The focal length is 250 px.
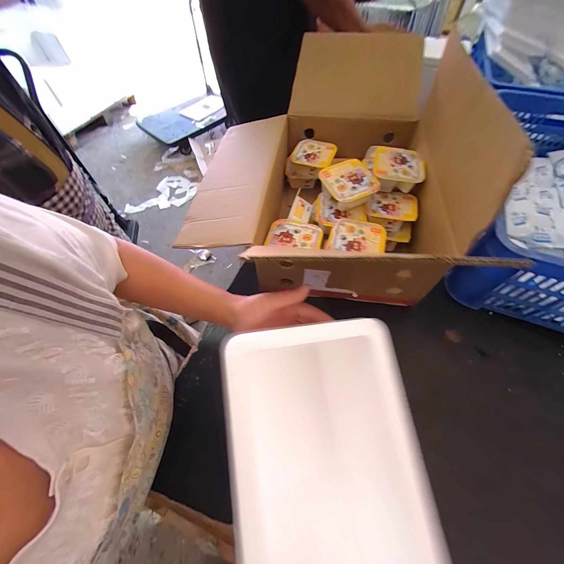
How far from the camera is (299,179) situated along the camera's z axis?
693mm

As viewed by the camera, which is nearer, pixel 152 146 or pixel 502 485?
pixel 502 485

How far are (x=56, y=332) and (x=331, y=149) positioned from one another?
2.246ft

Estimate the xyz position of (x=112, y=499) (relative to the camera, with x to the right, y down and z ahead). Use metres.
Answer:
(-0.152, 0.195, 0.223)

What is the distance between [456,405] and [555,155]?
0.763 m

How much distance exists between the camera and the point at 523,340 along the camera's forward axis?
47.7 cm

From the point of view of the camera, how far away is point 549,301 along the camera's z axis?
44.6 cm

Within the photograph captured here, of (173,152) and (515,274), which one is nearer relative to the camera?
(515,274)

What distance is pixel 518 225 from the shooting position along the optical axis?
0.517 metres

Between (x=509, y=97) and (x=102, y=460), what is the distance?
1093 mm

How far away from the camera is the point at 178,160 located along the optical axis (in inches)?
83.44

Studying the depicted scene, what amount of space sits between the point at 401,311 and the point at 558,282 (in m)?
0.268

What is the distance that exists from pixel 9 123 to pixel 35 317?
50.4cm

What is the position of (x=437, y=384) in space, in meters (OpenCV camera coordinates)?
(0.283, 0.186, 0.454)

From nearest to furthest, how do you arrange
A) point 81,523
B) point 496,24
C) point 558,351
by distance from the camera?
point 81,523 < point 558,351 < point 496,24

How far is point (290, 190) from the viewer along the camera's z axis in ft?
2.403

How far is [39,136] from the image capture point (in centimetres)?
49.2

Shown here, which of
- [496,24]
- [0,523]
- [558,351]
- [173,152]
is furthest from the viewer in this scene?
[173,152]

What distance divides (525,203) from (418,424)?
525 mm

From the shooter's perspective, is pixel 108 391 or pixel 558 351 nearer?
pixel 108 391

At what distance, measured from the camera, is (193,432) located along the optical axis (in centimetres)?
44.9

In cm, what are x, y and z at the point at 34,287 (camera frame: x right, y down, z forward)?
(-17.0, 0.4, 17.1)

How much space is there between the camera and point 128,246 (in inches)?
13.65
